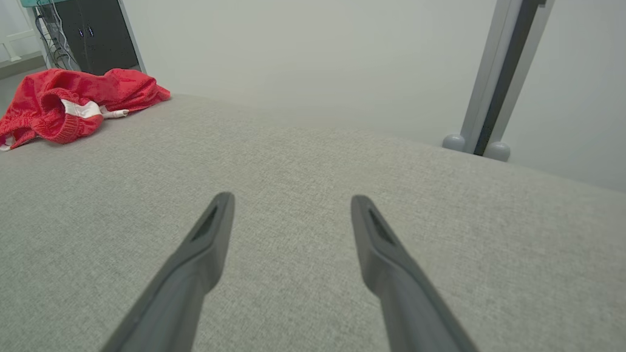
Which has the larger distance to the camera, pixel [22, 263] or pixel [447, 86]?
Pixel [447, 86].
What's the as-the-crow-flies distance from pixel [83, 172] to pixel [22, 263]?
12.5 cm.
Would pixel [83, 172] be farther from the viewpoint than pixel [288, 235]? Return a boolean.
True
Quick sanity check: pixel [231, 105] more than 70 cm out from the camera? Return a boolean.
False
